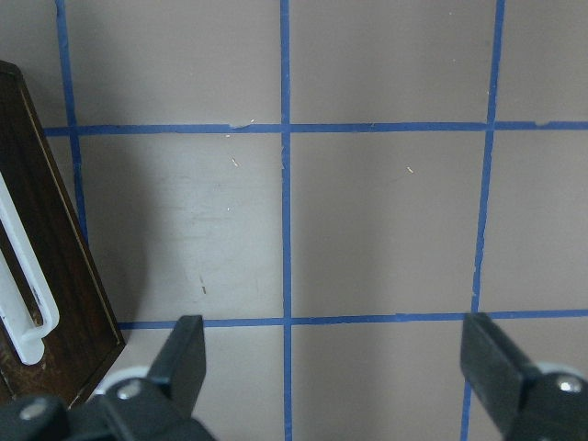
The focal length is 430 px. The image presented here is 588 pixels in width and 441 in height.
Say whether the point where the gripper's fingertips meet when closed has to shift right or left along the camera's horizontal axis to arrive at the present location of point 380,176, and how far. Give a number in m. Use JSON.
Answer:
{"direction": "right", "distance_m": 0.081}

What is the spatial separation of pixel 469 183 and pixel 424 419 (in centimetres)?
31.8

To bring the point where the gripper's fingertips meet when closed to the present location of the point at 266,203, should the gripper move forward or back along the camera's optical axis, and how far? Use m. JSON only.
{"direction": "forward", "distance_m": 0.345}

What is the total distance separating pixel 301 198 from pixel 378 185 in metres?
0.091

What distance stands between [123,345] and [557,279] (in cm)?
54.5

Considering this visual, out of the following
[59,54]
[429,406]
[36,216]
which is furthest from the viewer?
[429,406]

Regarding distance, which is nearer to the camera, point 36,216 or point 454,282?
point 36,216

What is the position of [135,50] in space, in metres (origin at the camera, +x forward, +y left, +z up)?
(0.463, 0.179, 0.182)

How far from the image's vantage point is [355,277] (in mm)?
527

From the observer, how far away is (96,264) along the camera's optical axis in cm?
50.8

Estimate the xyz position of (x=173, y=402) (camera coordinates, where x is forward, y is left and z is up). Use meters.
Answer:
(0.107, 0.032, -0.046)

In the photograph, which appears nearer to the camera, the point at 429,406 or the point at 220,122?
the point at 220,122

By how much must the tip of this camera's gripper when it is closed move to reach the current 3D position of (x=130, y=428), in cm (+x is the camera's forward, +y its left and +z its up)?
(-7.3, 4.6, -0.3)

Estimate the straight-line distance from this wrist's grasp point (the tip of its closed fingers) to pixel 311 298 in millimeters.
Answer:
376

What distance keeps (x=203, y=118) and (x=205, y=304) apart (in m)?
0.222

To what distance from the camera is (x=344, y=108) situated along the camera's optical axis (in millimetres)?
486

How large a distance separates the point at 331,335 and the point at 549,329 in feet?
0.930

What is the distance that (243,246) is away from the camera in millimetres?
514

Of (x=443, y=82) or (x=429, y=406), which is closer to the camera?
(x=443, y=82)

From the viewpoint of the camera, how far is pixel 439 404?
0.569m

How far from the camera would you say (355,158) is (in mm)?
498

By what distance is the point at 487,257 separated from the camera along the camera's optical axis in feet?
1.738

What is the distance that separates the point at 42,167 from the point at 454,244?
47.4 cm

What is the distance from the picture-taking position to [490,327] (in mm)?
132

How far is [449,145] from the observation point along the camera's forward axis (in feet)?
1.639

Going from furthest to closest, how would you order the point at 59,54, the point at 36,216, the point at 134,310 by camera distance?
the point at 134,310, the point at 59,54, the point at 36,216

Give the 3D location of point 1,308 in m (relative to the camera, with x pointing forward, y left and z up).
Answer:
(0.337, 0.236, -0.070)
